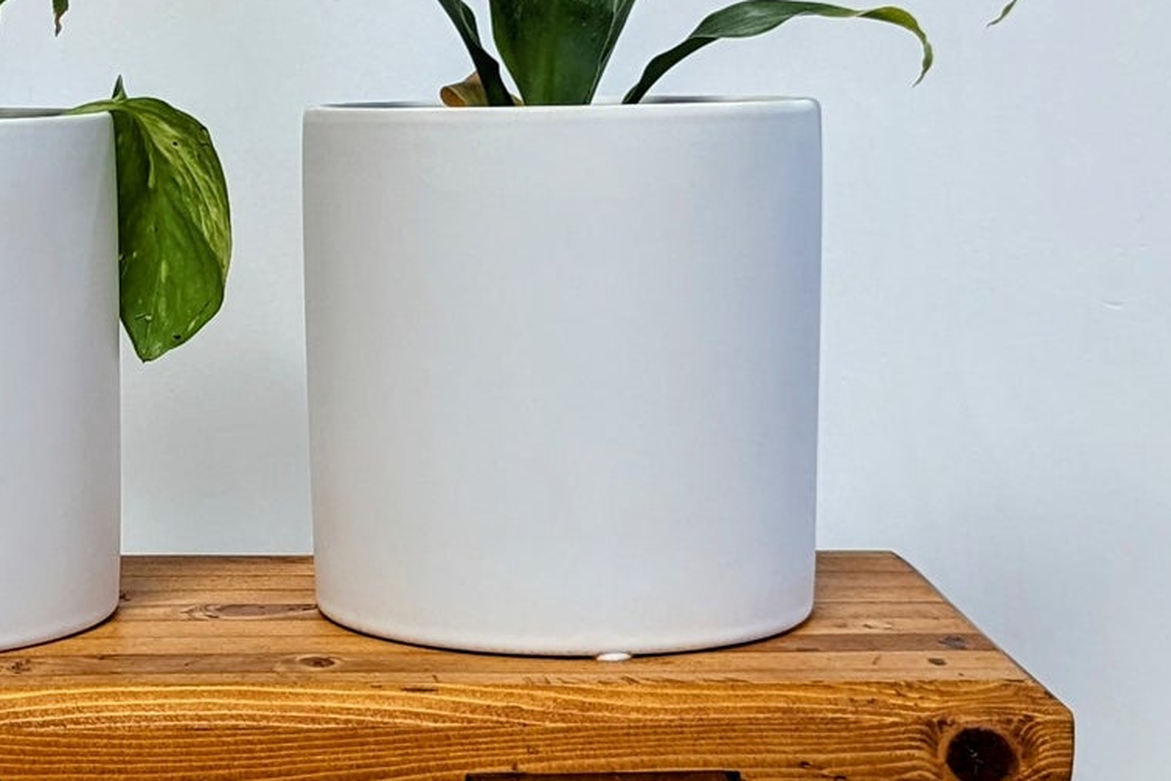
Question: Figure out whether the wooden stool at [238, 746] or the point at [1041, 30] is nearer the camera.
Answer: the wooden stool at [238, 746]

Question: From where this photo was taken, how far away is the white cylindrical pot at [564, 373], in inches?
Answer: 34.2 in

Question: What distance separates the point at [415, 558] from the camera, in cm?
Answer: 89.6 cm

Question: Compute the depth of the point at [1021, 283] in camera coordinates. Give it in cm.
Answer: 117.3 cm

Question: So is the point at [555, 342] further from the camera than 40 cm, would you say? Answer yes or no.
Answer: yes

